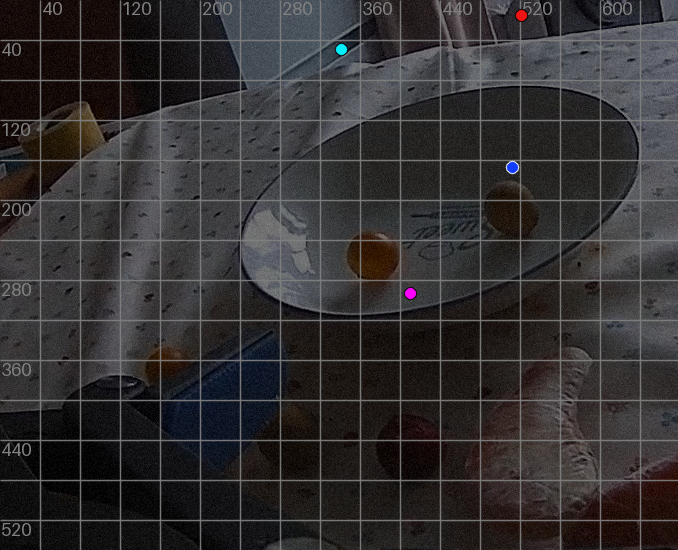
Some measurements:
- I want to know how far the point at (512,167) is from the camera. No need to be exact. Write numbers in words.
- Forty-three centimetres.
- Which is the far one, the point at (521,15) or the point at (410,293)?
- The point at (521,15).
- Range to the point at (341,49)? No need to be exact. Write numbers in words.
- One hundred thirty-six centimetres.
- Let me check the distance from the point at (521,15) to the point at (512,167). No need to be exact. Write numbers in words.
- One hundred forty-two centimetres.
